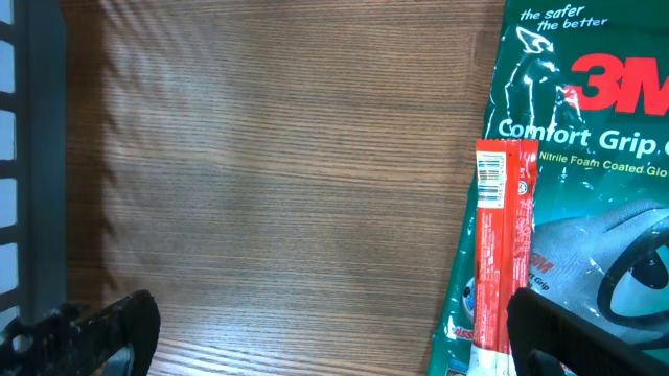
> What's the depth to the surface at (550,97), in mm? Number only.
186
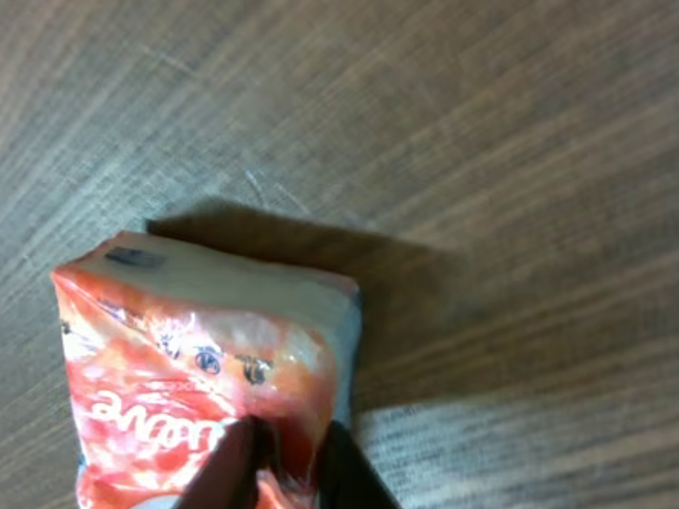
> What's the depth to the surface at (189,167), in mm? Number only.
98
